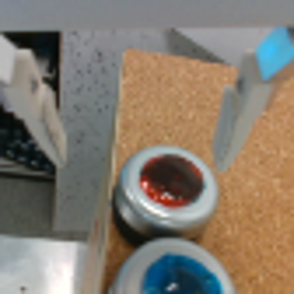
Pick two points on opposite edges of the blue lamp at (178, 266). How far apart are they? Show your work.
Physical span: about 5.4 cm
Endpoints: (124, 266), (222, 266)
Span in the image = 222 - 124 = 98 px
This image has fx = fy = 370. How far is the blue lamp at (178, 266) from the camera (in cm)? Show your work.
Depth = focal length * physical span / span in the image = 370 * 5.4 / 98 = 20.4 cm
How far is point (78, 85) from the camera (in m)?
1.163
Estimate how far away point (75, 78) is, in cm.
114.5
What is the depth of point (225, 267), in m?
0.247
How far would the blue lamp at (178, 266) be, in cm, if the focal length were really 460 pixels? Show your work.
Depth = focal length * physical span / span in the image = 460 * 5.4 / 98 = 25.3 cm
